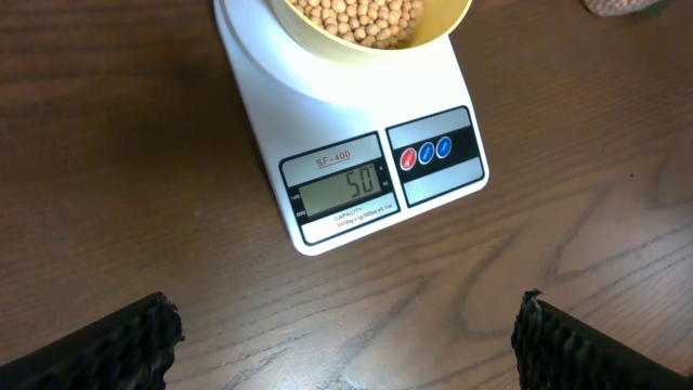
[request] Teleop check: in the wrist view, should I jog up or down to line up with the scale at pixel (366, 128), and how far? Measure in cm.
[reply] up: 1.2 centimeters
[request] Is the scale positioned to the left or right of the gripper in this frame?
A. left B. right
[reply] B.
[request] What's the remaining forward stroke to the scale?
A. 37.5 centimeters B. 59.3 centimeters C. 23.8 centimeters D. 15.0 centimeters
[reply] D.
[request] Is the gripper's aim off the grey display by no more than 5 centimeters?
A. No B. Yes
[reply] B.
